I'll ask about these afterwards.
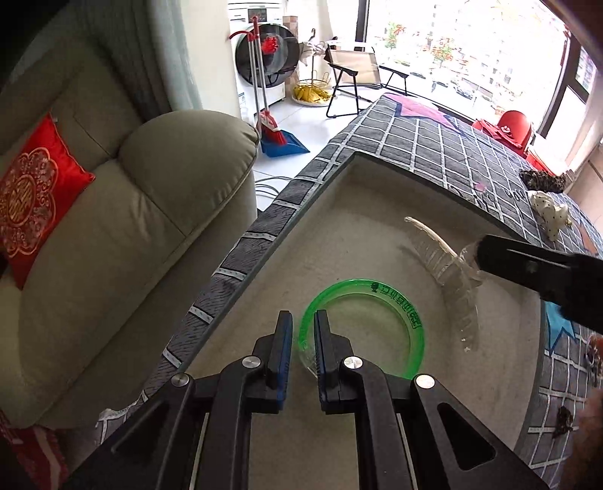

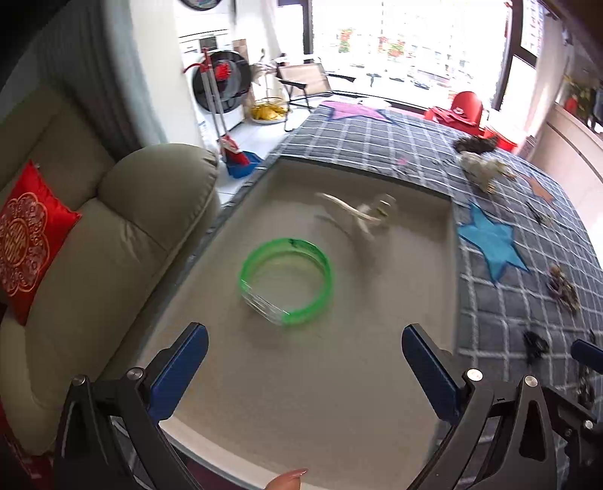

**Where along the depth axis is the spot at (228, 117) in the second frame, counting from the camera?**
152.6 cm.

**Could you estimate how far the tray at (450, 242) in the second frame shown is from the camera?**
19.3 cm.

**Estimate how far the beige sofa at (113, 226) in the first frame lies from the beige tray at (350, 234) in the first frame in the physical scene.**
38.0 cm.

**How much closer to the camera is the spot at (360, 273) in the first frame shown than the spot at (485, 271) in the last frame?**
3.6 cm.

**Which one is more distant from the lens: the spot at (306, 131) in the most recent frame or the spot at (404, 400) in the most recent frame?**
The spot at (306, 131) in the most recent frame.

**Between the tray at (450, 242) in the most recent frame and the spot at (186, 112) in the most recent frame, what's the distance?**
112.9 cm.

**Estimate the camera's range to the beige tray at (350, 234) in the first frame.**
17.7 cm.

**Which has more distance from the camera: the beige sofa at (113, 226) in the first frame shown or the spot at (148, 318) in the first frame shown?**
The spot at (148, 318) in the first frame shown.

